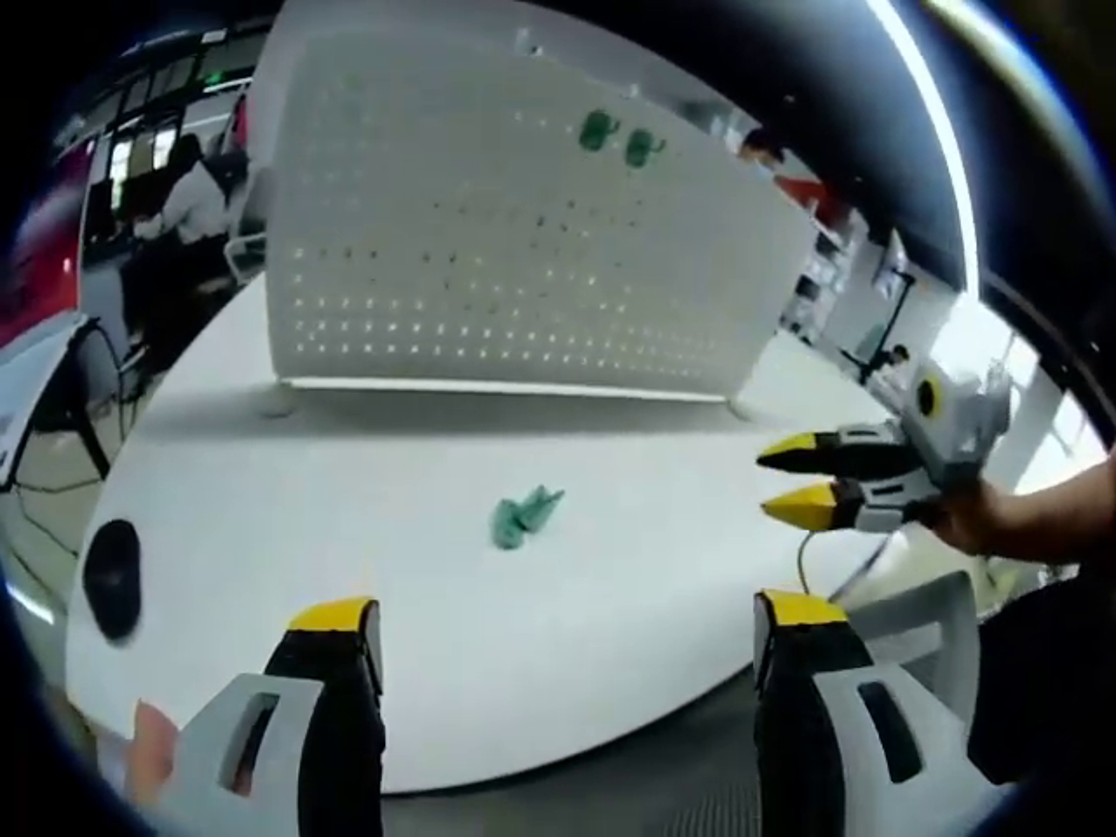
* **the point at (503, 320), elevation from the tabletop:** 9.2 centimeters.
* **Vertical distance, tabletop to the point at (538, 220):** 20.7 centimeters.
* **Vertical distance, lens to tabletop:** 24.3 centimeters.
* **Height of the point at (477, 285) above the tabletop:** 12.9 centimeters.
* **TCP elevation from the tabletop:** 13.2 centimeters.
